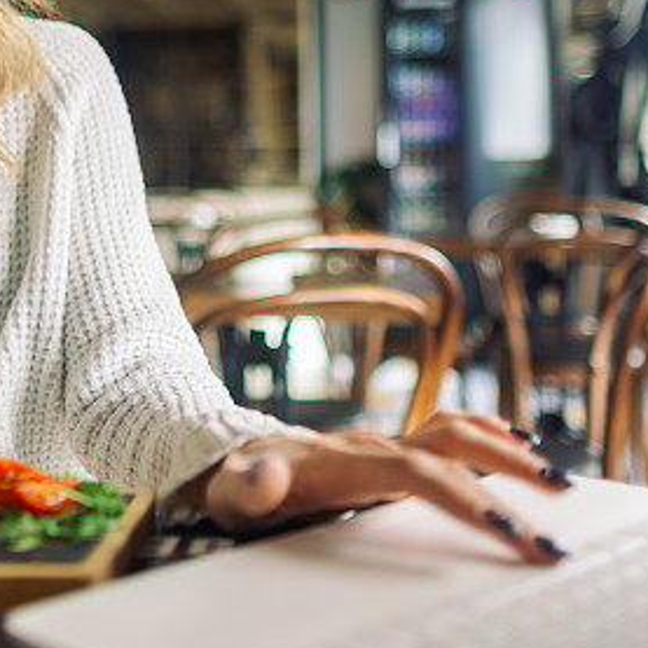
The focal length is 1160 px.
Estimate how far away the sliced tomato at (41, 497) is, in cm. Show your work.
Edge pixels: (15, 500), (78, 493)
True size ≈ 3.7 cm
Size in the image = √((78 − 15)² + (500 − 493)²) = 63 px
Distance from the camera = focal length × true size / size in the image = 1160 × 3.7 / 63 = 68.1 cm
